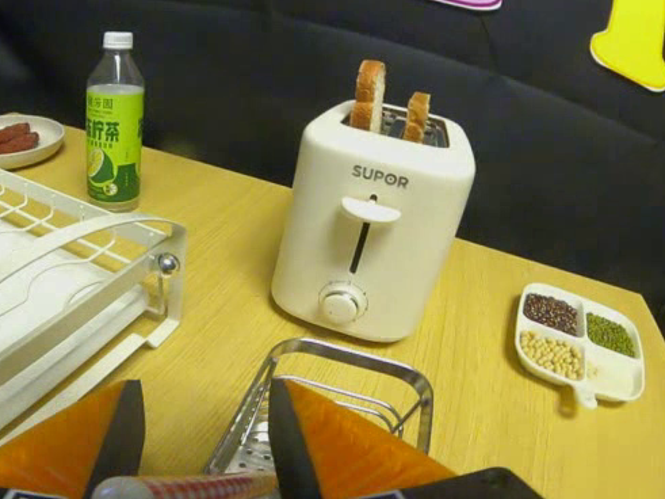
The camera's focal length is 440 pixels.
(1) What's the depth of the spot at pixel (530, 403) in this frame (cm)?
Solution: That's 29.6 cm.
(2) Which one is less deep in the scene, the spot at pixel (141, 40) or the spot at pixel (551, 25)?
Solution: The closer one is the spot at pixel (551, 25).
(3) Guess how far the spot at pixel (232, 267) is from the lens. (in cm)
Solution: 39.3 cm.
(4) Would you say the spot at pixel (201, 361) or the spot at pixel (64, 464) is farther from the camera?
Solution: The farther one is the spot at pixel (201, 361).
